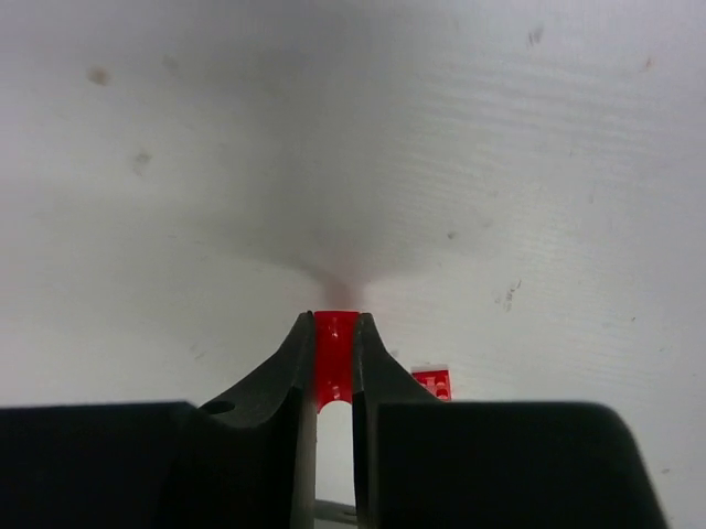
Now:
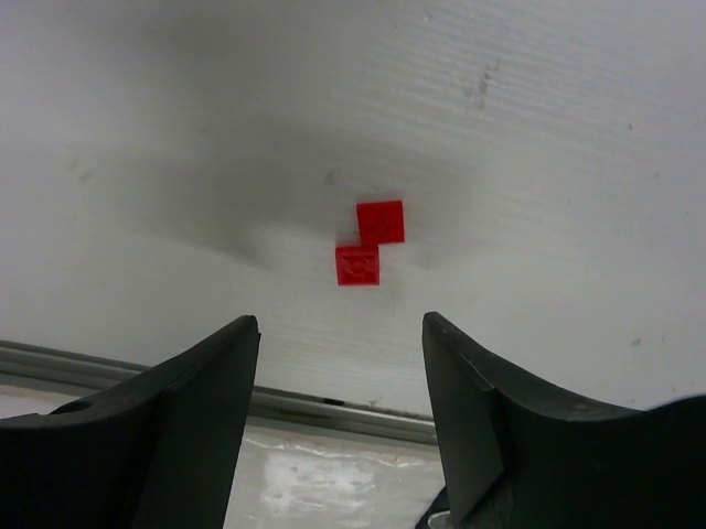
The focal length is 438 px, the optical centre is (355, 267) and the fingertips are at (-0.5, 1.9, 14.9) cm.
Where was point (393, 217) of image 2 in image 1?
[441, 382]
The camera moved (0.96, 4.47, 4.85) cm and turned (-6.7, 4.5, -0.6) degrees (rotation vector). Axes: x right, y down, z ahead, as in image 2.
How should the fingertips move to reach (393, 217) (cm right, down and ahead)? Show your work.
Match in image 1: (441, 382)
Lens distortion: small
With the camera's turn undone = (441, 382) rotated by (6.7, -4.5, 0.6) degrees = (403, 328)
Shift in y = 328 − 217 = 111 px
Pixels from centre = 328 − 267 = 61 px
Depth = (focal length × move down − pixels from centre × move ahead) / shift = (438 × 4.47 − 61 × 4.85) / 111 = (1957.86 − 295.85) / 111 = 1662.01 / 111 = 15.0 cm
Right of the camera = (x − centre x) × depth / focal length = (393 − 355) × 15.0 / 438 = 1.3 cm
Down from the camera = (y − centre y) × depth / focal length = (217 − 267) × 15.0 / 438 = -1.7 cm
Offset = (right, down, depth) − fingertips = (1.3, -1.7, 15.0) − (-0.5, 1.9, 14.9) = (1.8, -3.6, 0.1) cm
Between the fingers? no
